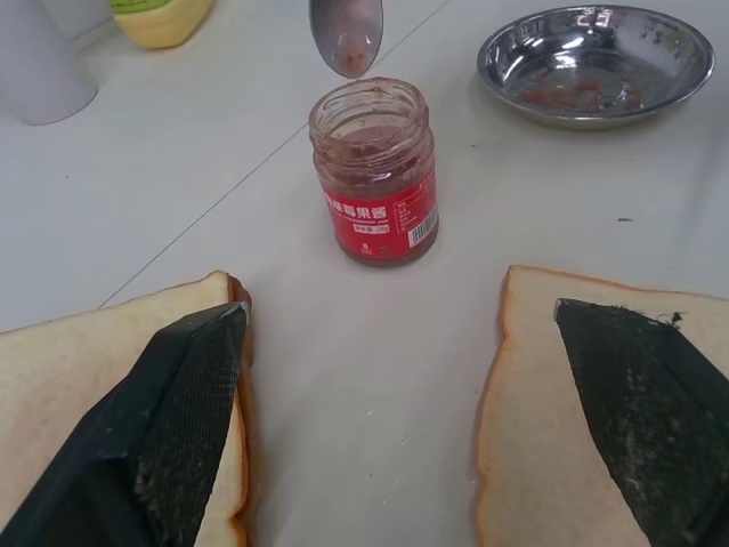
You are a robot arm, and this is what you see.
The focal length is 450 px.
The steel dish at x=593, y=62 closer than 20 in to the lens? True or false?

True

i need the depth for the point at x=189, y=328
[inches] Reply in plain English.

3.1 in from the camera.

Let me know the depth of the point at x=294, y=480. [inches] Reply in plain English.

About 7.3 in.

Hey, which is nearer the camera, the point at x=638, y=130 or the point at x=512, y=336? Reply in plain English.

The point at x=512, y=336 is closer to the camera.

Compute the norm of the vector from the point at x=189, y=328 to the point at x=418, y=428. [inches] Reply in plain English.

That's roughly 5.3 in.

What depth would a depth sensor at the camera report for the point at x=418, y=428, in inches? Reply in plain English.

I'd estimate 7.5 in.

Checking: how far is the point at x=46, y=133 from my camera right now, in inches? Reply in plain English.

Looks like 16.1 in.

